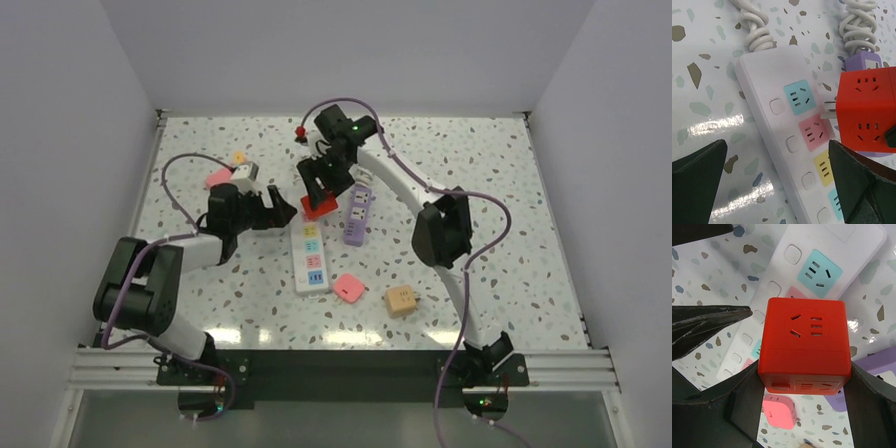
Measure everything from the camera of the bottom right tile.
the red cube plug at pixel column 802, row 340_width - 6 cm
the red cube plug at pixel column 802, row 340 distance from viewpoint - 12 cm
